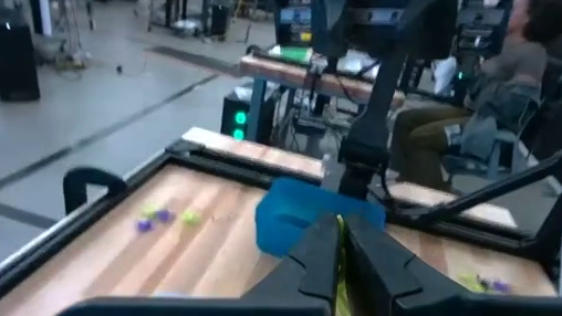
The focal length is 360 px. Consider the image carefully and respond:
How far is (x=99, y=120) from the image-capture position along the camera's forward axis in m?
2.799

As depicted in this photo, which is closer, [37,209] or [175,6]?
[37,209]

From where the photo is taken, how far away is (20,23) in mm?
2757

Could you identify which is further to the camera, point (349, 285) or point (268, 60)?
point (268, 60)

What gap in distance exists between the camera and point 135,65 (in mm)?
4109

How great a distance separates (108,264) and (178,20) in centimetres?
578.1

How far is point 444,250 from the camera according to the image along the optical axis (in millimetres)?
607

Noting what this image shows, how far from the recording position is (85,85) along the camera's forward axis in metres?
3.389

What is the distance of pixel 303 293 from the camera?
2.34 inches

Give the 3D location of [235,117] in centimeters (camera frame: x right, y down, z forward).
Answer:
(-27.6, -24.6, 223.6)

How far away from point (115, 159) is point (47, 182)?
40.9cm

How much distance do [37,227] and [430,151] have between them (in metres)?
1.913

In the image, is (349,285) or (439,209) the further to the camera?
(439,209)

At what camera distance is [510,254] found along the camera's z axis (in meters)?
0.619

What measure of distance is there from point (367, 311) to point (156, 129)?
291.7 cm

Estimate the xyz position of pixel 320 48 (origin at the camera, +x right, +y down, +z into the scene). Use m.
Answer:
(0.032, -0.089, 0.289)

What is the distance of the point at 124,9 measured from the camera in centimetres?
628.4
